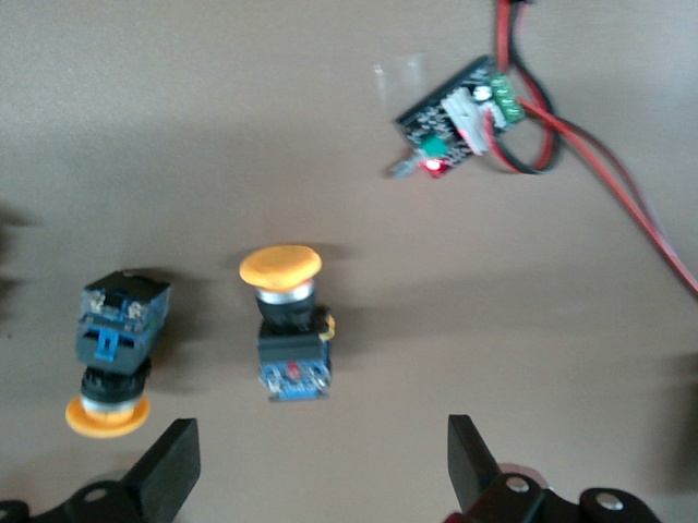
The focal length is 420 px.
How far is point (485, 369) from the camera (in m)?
0.253
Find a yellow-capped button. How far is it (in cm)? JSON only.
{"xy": [279, 267], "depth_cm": 20.2}
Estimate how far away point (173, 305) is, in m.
0.233
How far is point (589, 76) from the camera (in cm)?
19.6
